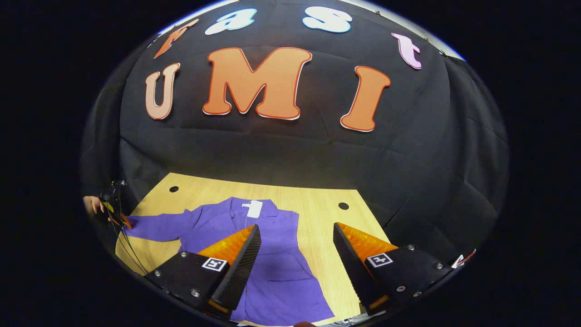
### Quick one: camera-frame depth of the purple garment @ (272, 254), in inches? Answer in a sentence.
The z-distance from the camera to the purple garment @ (272, 254) is 13.9 inches.

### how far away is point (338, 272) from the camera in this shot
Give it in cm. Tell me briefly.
Point (338, 272) is at a depth of 31.3 centimeters.

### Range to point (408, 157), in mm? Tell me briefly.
Point (408, 157) appears at a camera distance of 570 millimeters.

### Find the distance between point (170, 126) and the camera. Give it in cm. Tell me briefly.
In camera coordinates, point (170, 126) has a depth of 45.6 centimeters.

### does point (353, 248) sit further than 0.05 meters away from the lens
yes

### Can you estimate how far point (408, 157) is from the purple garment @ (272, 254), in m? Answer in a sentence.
The distance of the purple garment @ (272, 254) from point (408, 157) is about 0.771 meters.

